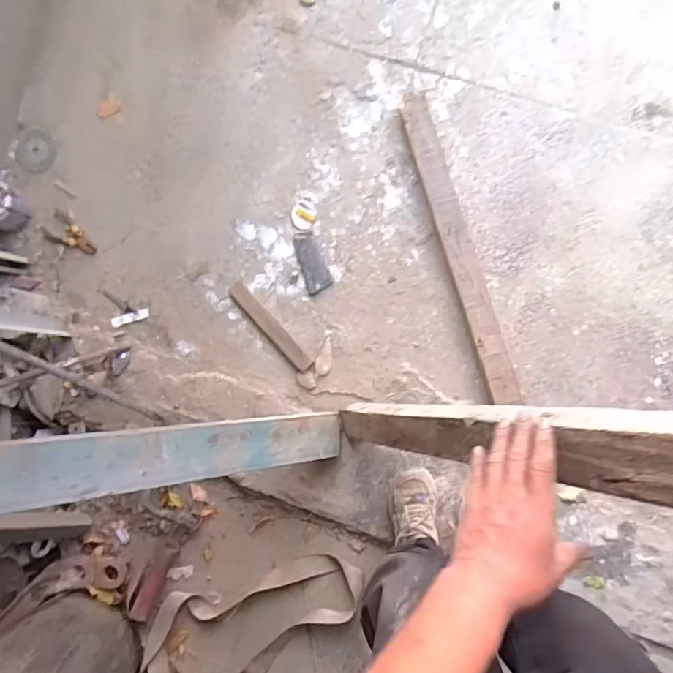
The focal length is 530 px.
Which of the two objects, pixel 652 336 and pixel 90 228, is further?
pixel 90 228

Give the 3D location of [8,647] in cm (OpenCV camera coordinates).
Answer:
(-66.8, 63.4, 107.8)

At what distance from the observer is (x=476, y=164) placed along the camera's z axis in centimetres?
121.9

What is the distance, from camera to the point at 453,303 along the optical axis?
1.215 m

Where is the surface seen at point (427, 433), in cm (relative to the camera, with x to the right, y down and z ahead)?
(14.2, 15.1, 82.6)

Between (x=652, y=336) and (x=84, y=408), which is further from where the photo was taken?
(x=84, y=408)

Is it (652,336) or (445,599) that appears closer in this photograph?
(445,599)

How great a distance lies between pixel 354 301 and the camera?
4.070 ft

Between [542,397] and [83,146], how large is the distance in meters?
1.251

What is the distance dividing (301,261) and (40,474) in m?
0.703

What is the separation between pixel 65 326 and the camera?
1273mm

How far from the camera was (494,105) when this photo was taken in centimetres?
122.8

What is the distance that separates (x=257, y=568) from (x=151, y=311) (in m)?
0.675

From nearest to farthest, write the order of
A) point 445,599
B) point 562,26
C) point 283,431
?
1. point 445,599
2. point 283,431
3. point 562,26

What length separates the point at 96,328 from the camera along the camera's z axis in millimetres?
1289

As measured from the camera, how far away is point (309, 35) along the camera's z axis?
4.159 ft

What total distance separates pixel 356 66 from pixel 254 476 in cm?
100.9

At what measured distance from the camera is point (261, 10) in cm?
128.0

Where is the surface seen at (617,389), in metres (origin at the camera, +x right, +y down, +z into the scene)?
(0.629, 0.119, 1.184)

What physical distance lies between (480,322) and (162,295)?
0.751 meters

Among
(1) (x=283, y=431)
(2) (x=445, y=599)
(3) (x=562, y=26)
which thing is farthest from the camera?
(3) (x=562, y=26)

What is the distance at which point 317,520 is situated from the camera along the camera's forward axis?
1.246 metres

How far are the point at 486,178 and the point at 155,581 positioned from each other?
1.240m
